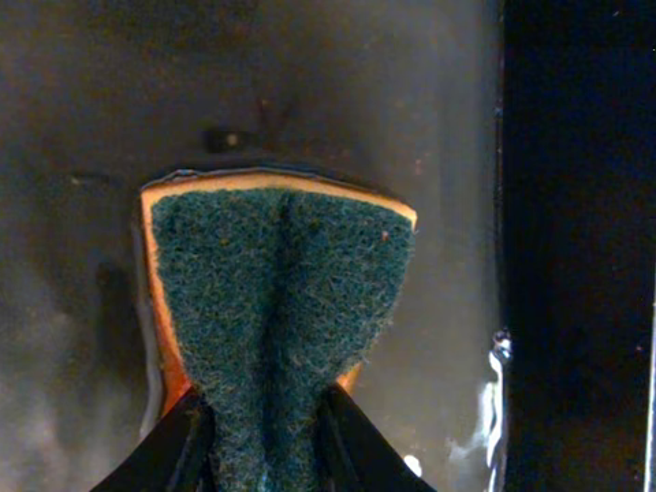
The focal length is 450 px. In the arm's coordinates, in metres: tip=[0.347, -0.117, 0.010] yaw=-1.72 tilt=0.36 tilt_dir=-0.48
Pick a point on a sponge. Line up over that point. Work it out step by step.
Sponge: pixel (283, 301)
Spot straight below the gripper: (262, 404)
Error right in the picture ≈ 0.004 m
Error up in the picture ≈ 0.024 m
Picture right, in the arm's axes = (cos(yaw), sin(yaw)) = (cos(-1.72), sin(-1.72)) = (-0.149, -0.989)
Picture up, in the arm's axes = (-sin(yaw), cos(yaw)) = (0.989, -0.149)
Move = error right × picture right + error up × picture up = 0.004 × (-0.149, -0.989) + 0.024 × (0.989, -0.149) = (0.023, -0.008) m
Target = tip + move = (0.347, -0.117) + (0.023, -0.008) = (0.370, -0.125) m
Distance to move = √(0.023² + (-0.008)²) = 0.024 m
Lined up before moving (within 0.02 m)? 0.024 ≥ 0.02, so no
